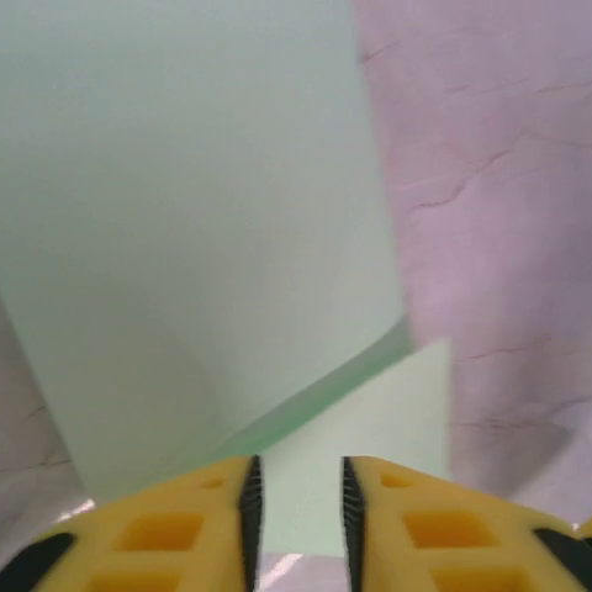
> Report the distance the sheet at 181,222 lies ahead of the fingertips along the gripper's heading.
3.2 centimetres.
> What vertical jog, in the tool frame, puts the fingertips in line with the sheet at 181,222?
4.1 centimetres up.
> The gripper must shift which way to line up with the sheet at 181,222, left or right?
Left.
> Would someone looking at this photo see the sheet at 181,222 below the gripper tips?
No.
